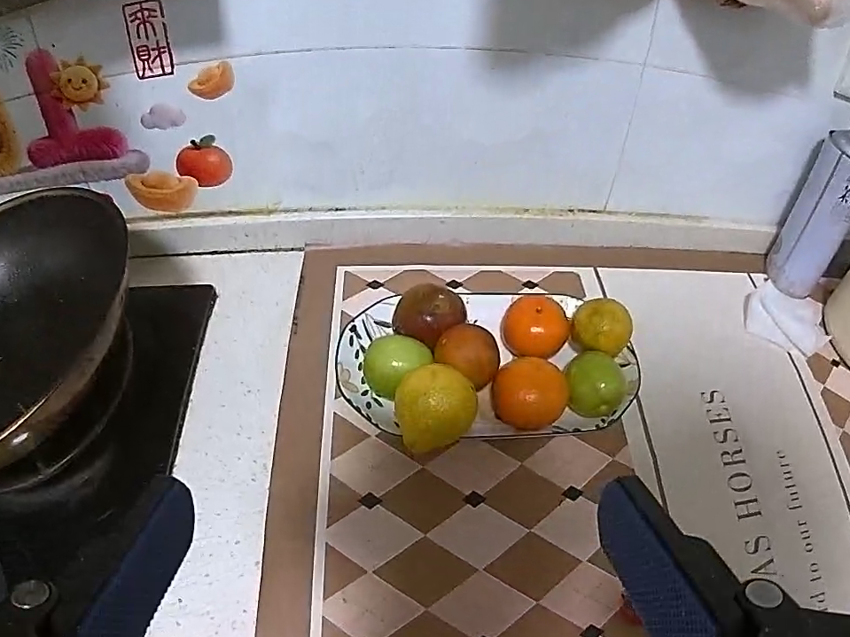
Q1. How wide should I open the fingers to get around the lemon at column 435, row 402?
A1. About 60 mm

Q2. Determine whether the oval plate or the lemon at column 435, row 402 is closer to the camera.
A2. The lemon

